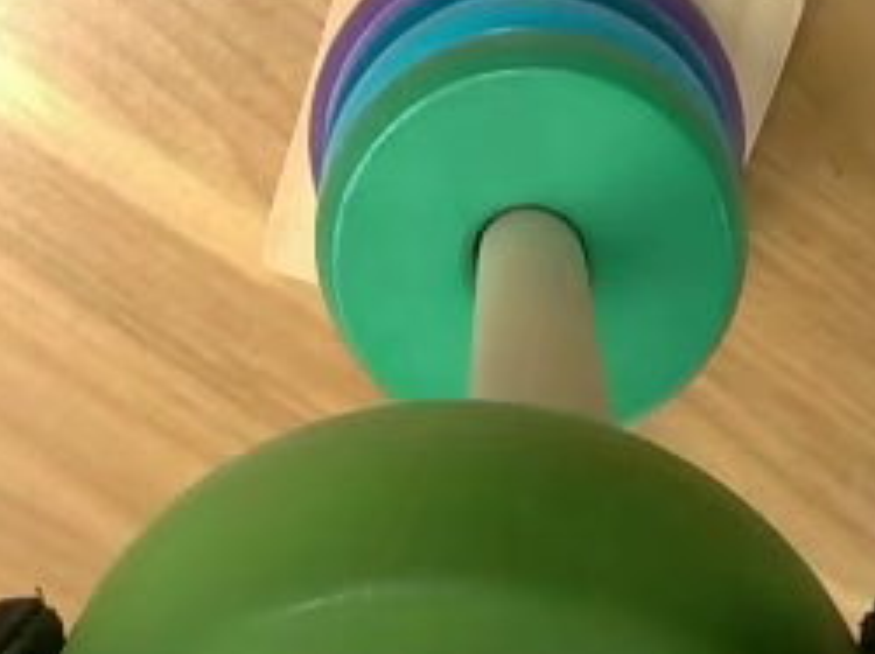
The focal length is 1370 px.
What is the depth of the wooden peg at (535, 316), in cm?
15.0
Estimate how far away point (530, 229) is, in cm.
17.5
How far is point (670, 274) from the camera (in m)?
0.18
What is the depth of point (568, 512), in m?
0.08
